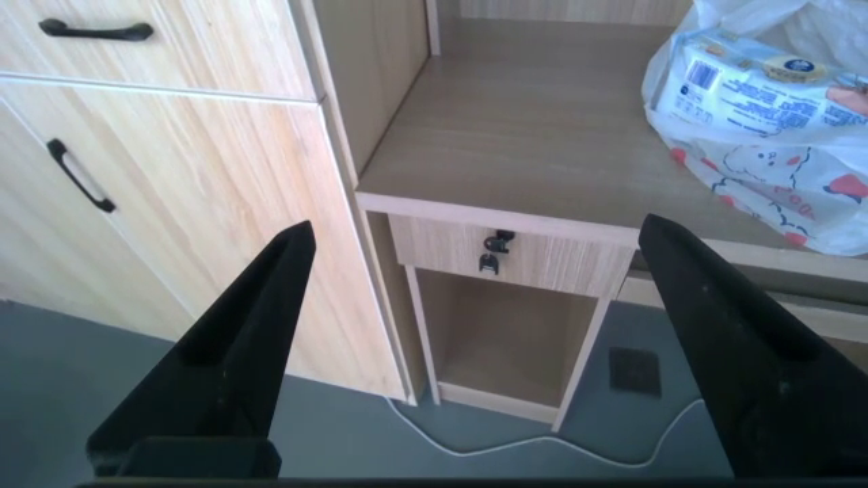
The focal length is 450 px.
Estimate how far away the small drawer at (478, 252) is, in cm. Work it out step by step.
Actual size ≈ 28.1 cm
Edge pixels: (395, 241), (624, 273)
Size in the image = √((624 − 395)² + (273 − 241)²) = 231 px
Distance = focal length × actual size / size in the image = 450 × 28.1 / 231 = 54.7 cm
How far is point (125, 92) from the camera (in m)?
0.481
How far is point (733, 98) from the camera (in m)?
0.451
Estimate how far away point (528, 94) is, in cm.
61.3
